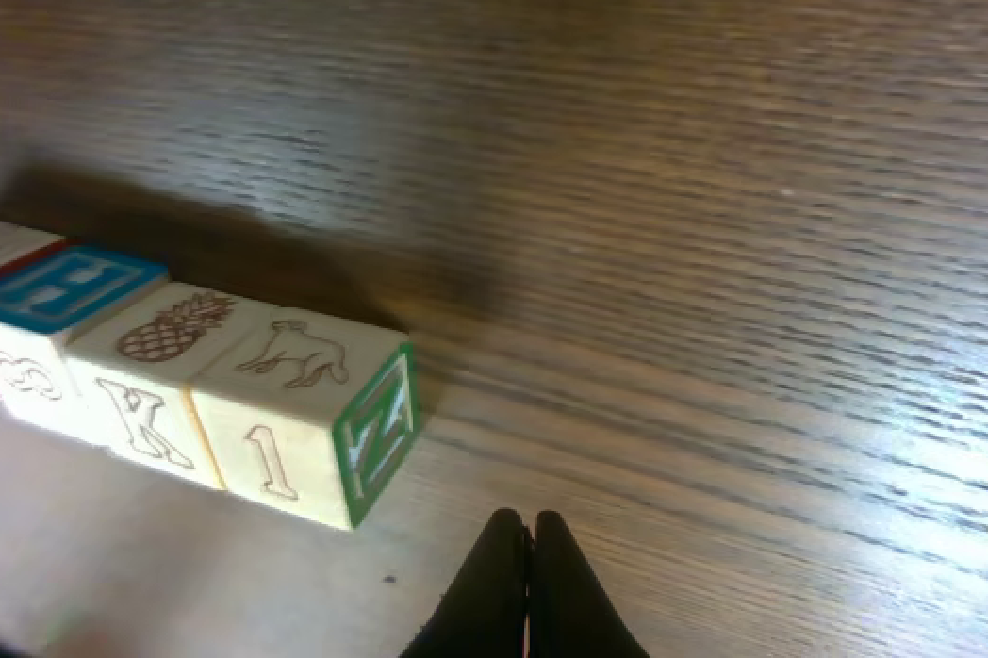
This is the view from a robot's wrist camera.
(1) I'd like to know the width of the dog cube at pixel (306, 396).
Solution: 4.3 cm
